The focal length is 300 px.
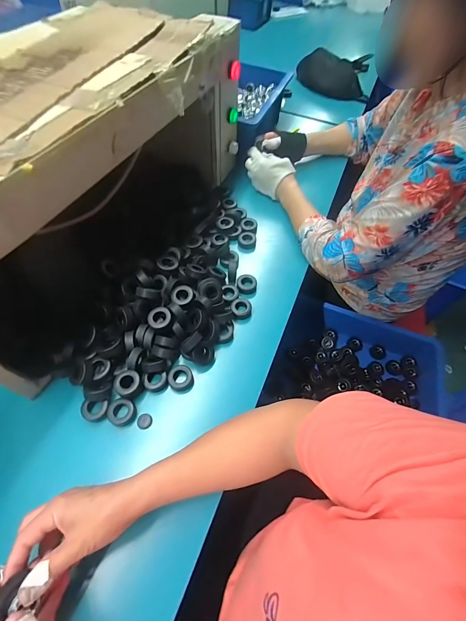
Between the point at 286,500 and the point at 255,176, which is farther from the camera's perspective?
the point at 255,176

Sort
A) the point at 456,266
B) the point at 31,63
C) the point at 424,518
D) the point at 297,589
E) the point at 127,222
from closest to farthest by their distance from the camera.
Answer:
the point at 424,518, the point at 297,589, the point at 31,63, the point at 127,222, the point at 456,266

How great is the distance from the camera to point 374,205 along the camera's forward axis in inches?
20.56

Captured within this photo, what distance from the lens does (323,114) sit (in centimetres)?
141.4

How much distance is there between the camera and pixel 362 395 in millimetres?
338

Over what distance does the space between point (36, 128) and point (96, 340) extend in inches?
10.84

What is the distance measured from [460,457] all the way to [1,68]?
67.3 cm

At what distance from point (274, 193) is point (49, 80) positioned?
0.469 meters

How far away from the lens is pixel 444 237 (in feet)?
1.911

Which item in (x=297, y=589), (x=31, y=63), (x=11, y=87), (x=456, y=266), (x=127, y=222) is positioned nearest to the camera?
(x=297, y=589)

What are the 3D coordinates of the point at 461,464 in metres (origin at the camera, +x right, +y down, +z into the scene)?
(0.147, 0.099, 0.192)

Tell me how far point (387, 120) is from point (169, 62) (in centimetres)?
65.6

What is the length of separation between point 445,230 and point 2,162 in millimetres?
685

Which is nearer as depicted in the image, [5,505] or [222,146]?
[5,505]

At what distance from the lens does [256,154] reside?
2.368 feet

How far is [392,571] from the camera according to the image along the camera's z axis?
0.188 m

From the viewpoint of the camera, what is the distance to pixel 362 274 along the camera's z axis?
22.78 inches

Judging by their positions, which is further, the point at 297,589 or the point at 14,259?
the point at 14,259

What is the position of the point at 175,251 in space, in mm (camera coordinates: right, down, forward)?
(-107, -110, 559)

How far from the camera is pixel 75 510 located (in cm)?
31.0

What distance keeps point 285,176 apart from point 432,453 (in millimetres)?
623

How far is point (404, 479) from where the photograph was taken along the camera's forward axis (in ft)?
0.682

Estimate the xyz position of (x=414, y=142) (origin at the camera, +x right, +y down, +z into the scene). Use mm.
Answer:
(350, -325, 578)
